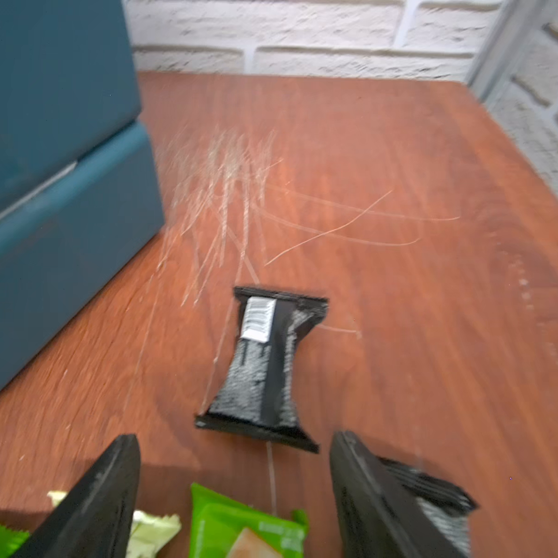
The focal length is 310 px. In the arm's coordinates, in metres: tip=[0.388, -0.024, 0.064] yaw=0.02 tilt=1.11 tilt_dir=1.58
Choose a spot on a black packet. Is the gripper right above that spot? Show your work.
Black packet: pixel (262, 367)
Where the gripper would land: (238, 476)
Error right in the picture ~ 0.010 m
Error up in the picture ~ 0.035 m
Picture right, in the arm's axes = (cos(yaw), sin(yaw)) = (cos(0.02), sin(0.02)) = (1.000, 0.020)
Picture up, in the arm's axes = (-sin(yaw), cos(yaw)) = (-0.020, 1.000)
Move = error right * picture right + error up * picture up = 0.010 * (1.000, 0.020) + 0.035 * (-0.020, 1.000) = (0.009, 0.035) m
Goal = tip + move = (0.388, -0.024) + (0.009, 0.035) = (0.397, 0.011) m
Distance to move = sqrt(0.009**2 + 0.035**2) = 0.036 m
Lined up (within 0.02 m)? 0.036 >= 0.02, so no
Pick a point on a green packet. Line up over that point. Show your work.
Green packet: pixel (242, 521)
Where the gripper would land: (238, 476)
Error right in the picture ~ 0.002 m
Error up in the picture ~ -0.015 m
Picture right, in the arm's axes = (cos(yaw), sin(yaw)) = (cos(0.02), sin(0.02)) = (1.000, 0.020)
Picture up, in the arm's axes = (-sin(yaw), cos(yaw)) = (-0.020, 1.000)
Move = error right * picture right + error up * picture up = 0.002 * (1.000, 0.020) + (-0.015) * (-0.020, 1.000) = (0.002, -0.015) m
Goal = tip + move = (0.388, -0.024) + (0.002, -0.015) = (0.390, -0.039) m
Distance to move = sqrt(0.002**2 + (-0.015)**2) = 0.015 m
Lined up already (within 0.02 m)? 0.015 < 0.02, so yes
